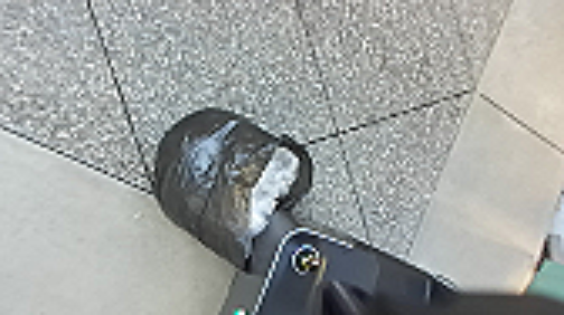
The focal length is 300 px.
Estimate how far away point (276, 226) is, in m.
0.635
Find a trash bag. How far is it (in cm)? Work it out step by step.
Position in the image: (233, 172)
Opposite edges: (185, 226), (260, 132)
Apparent size = sqrt((260 - 185)^2 + (226 - 132)^2) = 120 px
Actual size ≈ 27.1 cm
Depth = focal length * actual size / apparent size = 300 * 27.1 / 120 = 67.8 cm
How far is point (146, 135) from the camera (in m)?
0.801
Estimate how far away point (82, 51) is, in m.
0.772
